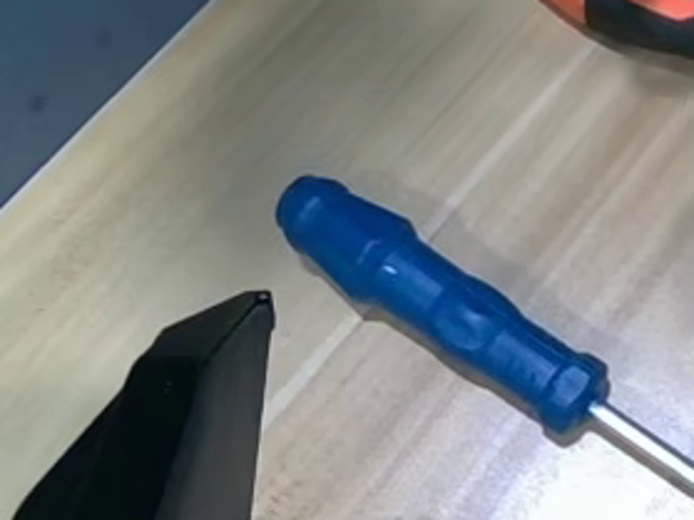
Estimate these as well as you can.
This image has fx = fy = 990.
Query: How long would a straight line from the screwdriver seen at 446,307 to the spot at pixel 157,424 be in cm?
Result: 14.0
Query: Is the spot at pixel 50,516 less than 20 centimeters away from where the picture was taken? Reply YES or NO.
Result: YES
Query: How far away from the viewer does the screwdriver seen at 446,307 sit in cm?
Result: 23.1
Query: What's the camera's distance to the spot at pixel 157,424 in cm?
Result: 9.8
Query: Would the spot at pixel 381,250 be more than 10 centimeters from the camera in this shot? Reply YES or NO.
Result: YES
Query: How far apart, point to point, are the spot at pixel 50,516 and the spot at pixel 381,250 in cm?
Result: 15.5
